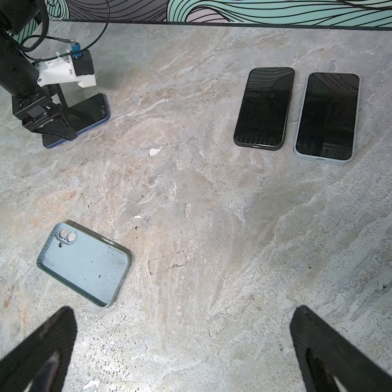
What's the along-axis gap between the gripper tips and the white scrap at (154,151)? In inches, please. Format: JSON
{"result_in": 12.4}
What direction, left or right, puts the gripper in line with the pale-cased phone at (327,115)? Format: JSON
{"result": "right"}
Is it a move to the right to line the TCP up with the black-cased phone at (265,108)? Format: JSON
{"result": true}
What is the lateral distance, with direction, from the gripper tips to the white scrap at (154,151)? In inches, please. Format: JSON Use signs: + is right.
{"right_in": -1.7}
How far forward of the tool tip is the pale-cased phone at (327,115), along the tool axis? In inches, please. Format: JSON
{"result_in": 10.8}
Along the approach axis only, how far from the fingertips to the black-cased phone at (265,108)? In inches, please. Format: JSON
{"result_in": 12.3}
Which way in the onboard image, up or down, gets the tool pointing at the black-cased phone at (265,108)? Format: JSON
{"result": "up"}
